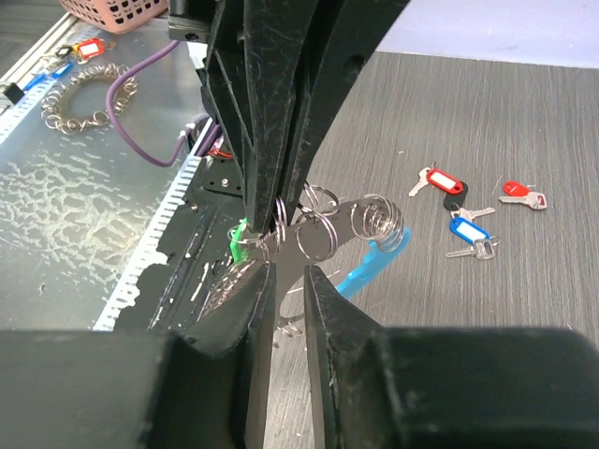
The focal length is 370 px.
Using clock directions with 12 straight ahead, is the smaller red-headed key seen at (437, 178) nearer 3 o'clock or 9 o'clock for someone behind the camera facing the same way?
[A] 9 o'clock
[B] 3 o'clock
[B]
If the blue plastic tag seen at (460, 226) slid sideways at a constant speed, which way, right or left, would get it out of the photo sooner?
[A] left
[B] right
[B]
